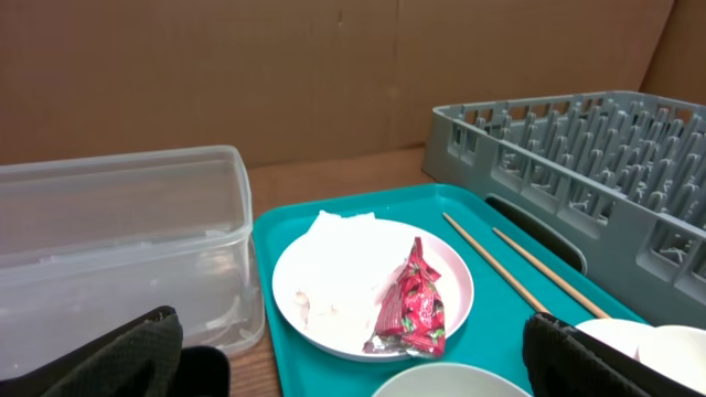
Question: Moving right, would the teal tray near x=483, y=345 be retreating from the gripper? Answer in JSON.
Answer: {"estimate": true}

Question: Judging by the picture, is the plate near x=455, y=285 right of the gripper or left of it? Answer in JSON.
Answer: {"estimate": "right"}

Question: Picture-wise, does getting the teal tray near x=483, y=345 to the plate near x=455, y=285 require moving it down or up? Answer in JSON.
Answer: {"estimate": "up"}

